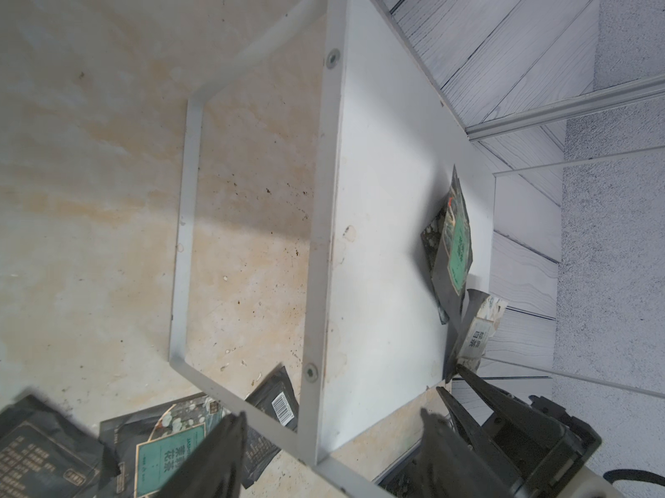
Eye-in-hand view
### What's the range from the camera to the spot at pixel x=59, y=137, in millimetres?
169 millimetres

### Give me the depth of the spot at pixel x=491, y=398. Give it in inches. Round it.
9 inches

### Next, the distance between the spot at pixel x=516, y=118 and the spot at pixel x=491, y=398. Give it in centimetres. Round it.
74 centimetres

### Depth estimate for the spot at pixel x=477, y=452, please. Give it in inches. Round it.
8 inches

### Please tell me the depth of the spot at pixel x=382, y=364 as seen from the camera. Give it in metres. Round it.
0.15 metres

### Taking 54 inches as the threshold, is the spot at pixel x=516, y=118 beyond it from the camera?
no

